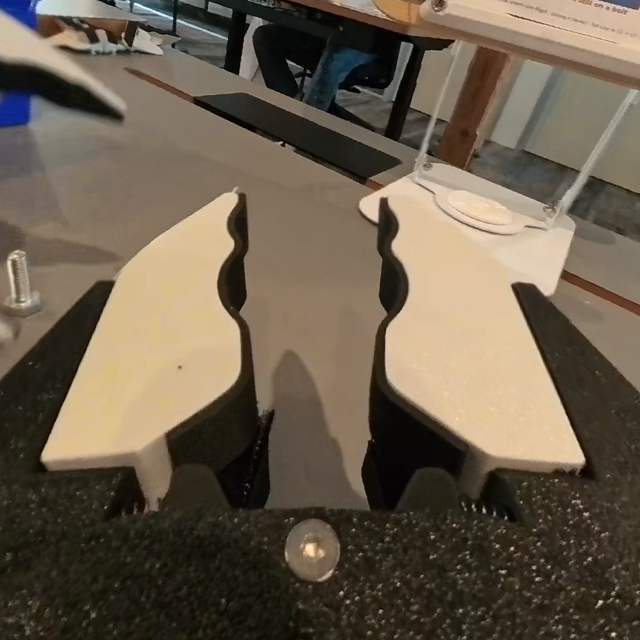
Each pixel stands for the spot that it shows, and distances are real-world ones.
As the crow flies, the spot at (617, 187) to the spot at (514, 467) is 3.923 metres.
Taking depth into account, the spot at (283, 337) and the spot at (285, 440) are 0.060 metres apart.
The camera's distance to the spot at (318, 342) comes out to 0.250 metres.
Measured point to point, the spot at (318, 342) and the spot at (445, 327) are 0.169 metres apart.
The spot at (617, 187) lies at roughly 3.203 metres from the camera.
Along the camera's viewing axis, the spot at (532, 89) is 3.116 metres out.
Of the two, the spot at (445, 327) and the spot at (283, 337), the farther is the spot at (283, 337).
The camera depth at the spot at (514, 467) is 0.065 metres.
